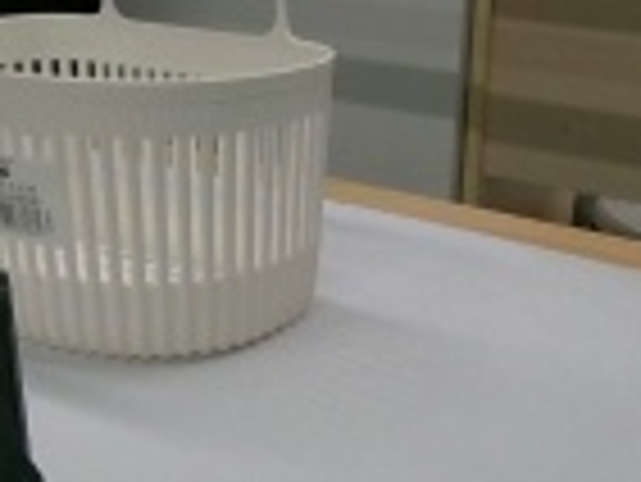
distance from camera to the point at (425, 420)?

31.2cm

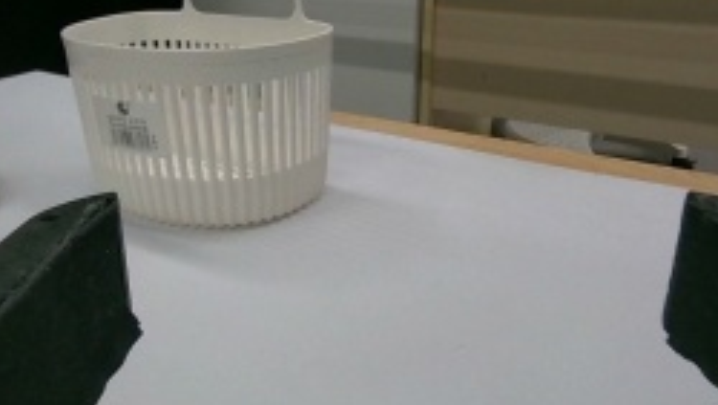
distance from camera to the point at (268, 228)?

34.6cm

